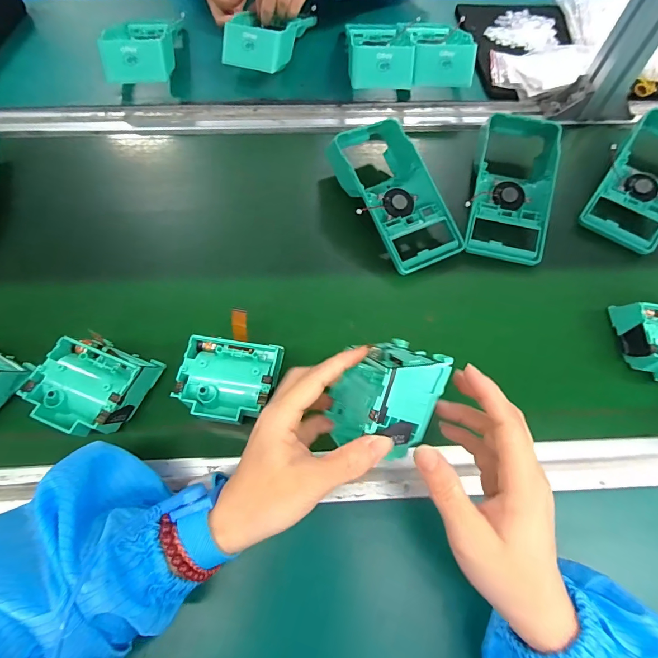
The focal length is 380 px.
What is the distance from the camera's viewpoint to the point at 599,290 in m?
0.403

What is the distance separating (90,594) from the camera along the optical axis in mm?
186

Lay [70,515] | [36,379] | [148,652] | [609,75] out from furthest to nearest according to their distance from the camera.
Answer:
[609,75] → [148,652] → [36,379] → [70,515]

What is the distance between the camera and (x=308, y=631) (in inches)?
16.59

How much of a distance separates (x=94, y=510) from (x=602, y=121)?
0.707 meters

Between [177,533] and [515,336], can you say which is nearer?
[177,533]

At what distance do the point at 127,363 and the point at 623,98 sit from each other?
0.656m

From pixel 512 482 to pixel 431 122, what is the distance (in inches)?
18.45

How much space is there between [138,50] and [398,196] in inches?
14.75

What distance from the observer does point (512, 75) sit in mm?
520

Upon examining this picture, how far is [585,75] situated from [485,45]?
161mm

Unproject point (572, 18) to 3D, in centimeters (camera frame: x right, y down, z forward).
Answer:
(36.9, -47.2, 58.3)

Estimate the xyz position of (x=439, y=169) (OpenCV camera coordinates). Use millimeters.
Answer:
(145, -209, 500)

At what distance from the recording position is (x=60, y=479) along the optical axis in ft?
0.721

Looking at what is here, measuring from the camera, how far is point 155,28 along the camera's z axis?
1.844 ft

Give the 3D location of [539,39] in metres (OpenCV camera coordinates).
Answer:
(0.314, -0.432, 0.573)

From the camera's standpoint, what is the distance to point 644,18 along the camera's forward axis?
16.52 inches

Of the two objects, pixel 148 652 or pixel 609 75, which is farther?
pixel 609 75

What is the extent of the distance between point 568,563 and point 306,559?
11.68 inches

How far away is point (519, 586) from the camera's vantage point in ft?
0.631

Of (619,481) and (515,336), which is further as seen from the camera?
(515,336)

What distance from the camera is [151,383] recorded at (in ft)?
1.065

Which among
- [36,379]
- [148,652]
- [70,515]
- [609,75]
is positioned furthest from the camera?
[609,75]
